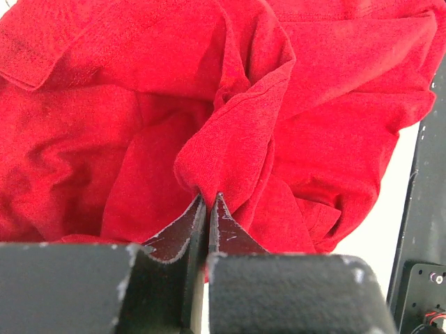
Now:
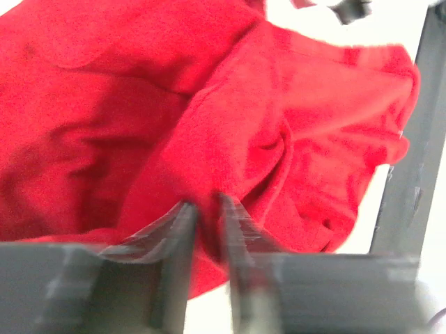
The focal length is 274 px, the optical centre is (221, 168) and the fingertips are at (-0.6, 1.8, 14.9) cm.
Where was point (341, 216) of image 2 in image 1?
[355, 191]
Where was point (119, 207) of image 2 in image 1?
[103, 212]
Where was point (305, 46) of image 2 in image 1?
[287, 10]
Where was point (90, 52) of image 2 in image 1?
[43, 71]
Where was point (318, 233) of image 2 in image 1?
[322, 215]
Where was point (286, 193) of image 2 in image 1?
[279, 176]
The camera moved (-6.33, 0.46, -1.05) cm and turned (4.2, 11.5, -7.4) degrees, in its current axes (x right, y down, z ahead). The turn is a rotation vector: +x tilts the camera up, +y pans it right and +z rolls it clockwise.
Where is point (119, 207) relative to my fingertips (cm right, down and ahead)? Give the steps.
Match in image 1: (103, 212)
Lens distortion: small
Without the rotation = (103, 212) rotated by (-4.2, -11.5, 7.4) degrees = (21, 218)
Shift in x = 21 - 119 = -98 px
Pixels from centre = 21 - 221 = -200 px
Depth = (focal length * move right - pixels from centre * move ahead) / shift = (274 * (-6.33) - (-200) * (-1.05)) / (-98) = (-1734.42 - 210) / (-98) = -1944.42 / (-98) = 19.8 cm
Right of the camera = (x - centre x) * depth / focal length = (119 - 221) * 19.8 / 274 = -7.4 cm
Down from the camera = (y - centre y) * depth / focal length = (207 - 168) * 19.8 / 274 = 2.8 cm
From the fingertips = (right, down, depth) - fingertips = (-7.4, 2.8, 19.8) - (-0.6, 1.8, 14.9) = (-6.8, 1.0, 4.9) cm
Is that point where the fingertips would close? no
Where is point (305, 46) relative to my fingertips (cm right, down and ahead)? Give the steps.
Match in image 1: (287, 10)
Lens distortion: small
Without the rotation = (287, 10) rotated by (-4.2, -11.5, 7.4) degrees = (247, 46)
Shift in x = 247 - 305 = -58 px
Pixels from centre = 247 - 221 = 26 px
Depth = (focal length * move right - pixels from centre * move ahead) / shift = (274 * (-6.33) - 26 * (-1.05)) / (-58) = (-1734.42 - (-27.3)) / (-58) = -1707.12 / (-58) = 29.4 cm
Right of the camera ≈ 9.0 cm
Down from the camera ≈ -13.3 cm
From the fingertips = (right, down, depth) - fingertips = (9.0, -13.3, 29.4) - (-0.6, 1.8, 14.9) = (9.6, -15.1, 14.5) cm
Is that point where the fingertips would close? no
